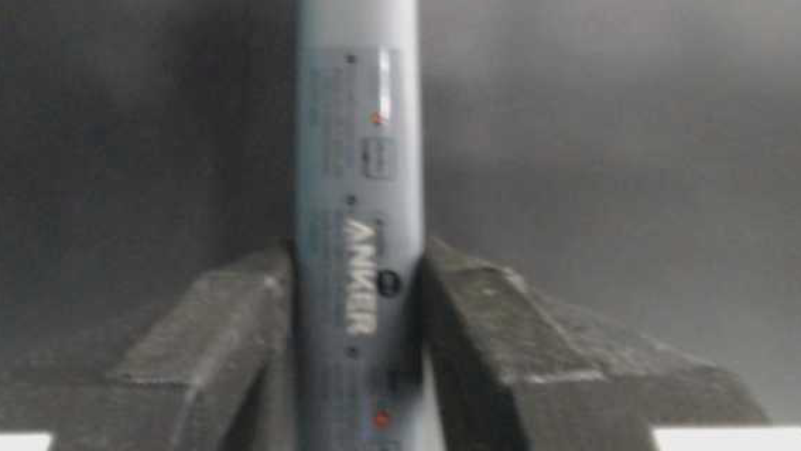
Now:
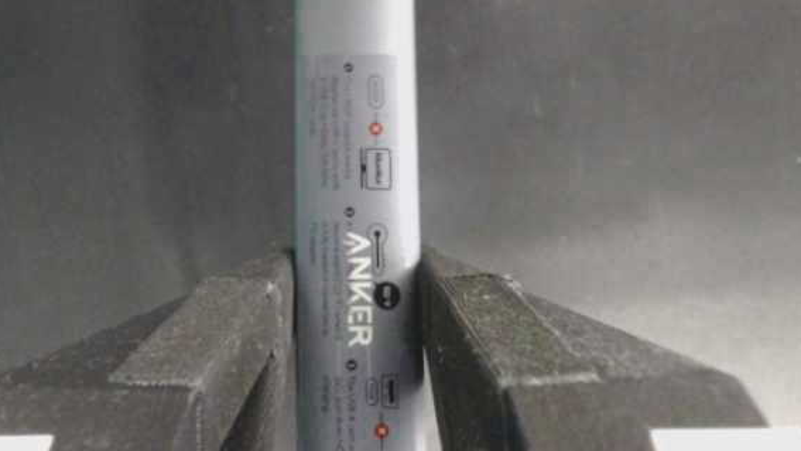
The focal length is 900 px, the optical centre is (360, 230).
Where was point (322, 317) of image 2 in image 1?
moved
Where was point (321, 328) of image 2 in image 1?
moved
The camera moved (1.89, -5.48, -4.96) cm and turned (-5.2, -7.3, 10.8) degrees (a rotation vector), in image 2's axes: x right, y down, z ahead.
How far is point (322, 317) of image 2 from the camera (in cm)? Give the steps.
In image 1: it moved, so can't triangulate
Depth by eye ≈ 15.1 cm
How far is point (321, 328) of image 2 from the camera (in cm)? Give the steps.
In image 1: it moved, so can't triangulate
Depth by eye ≈ 15.1 cm
